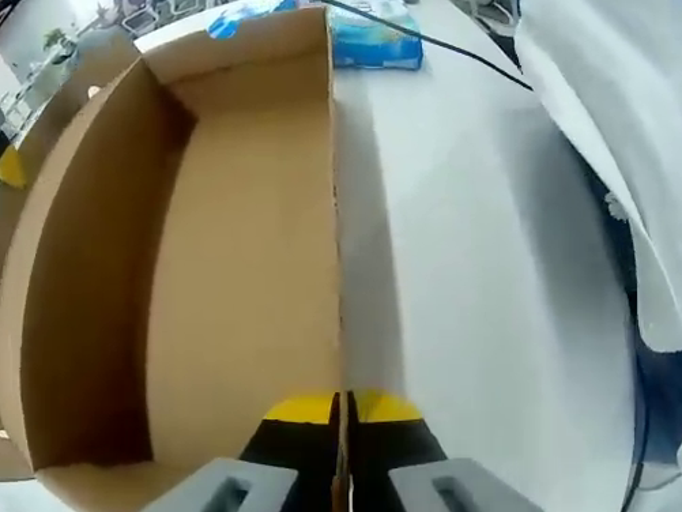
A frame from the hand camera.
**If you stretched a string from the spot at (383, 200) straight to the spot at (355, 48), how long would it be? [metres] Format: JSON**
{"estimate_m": 0.161}

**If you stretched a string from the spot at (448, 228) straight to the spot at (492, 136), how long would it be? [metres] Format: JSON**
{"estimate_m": 0.109}

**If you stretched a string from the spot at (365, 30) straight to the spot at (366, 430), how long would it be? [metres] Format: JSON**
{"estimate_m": 0.288}

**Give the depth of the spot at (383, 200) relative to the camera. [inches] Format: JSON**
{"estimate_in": 7.4}

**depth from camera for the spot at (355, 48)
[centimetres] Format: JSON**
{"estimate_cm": 21.6}

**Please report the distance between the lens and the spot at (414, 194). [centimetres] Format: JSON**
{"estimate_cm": 18.8}

